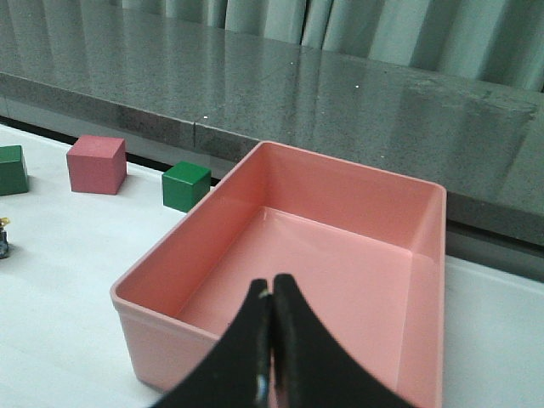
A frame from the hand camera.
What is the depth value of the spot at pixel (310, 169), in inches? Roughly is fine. 21
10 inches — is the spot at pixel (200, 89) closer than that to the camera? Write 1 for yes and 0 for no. 0
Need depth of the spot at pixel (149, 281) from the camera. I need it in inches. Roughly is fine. 14
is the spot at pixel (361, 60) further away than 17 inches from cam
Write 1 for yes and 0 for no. 1
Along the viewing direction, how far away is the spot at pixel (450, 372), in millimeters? 403
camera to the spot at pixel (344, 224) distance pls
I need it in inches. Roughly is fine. 22
